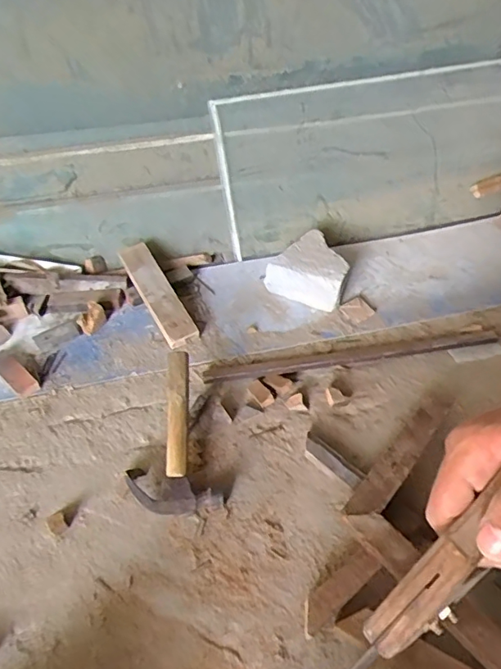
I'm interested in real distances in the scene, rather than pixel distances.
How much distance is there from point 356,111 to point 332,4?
0.18 metres

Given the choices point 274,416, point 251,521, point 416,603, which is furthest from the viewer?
point 274,416

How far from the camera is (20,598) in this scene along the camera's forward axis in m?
0.62

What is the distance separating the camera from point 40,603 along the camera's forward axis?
61.7 cm

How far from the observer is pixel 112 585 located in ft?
2.06

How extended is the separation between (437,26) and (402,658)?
1039mm

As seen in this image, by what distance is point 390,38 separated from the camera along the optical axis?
98.3cm

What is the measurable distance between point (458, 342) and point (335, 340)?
0.651 feet

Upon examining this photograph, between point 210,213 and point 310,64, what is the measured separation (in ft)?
1.10

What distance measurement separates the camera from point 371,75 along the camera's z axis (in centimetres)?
100.4

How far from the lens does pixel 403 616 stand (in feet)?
0.84

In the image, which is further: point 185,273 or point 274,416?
point 185,273

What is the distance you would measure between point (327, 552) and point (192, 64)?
2.654 feet

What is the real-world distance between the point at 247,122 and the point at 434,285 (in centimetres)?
45.7

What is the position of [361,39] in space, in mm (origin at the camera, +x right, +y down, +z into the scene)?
(206, -547, 976)

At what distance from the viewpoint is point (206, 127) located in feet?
3.17

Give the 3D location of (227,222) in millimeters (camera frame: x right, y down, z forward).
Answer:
(-44, -213, 1000)

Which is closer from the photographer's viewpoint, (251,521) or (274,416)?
(251,521)

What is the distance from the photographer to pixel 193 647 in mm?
588

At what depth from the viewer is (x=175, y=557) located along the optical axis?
65.0 centimetres

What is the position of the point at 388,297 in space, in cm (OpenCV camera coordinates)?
(25.1, -6.8, 95.5)

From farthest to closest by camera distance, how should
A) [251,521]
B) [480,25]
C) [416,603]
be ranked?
[480,25]
[251,521]
[416,603]
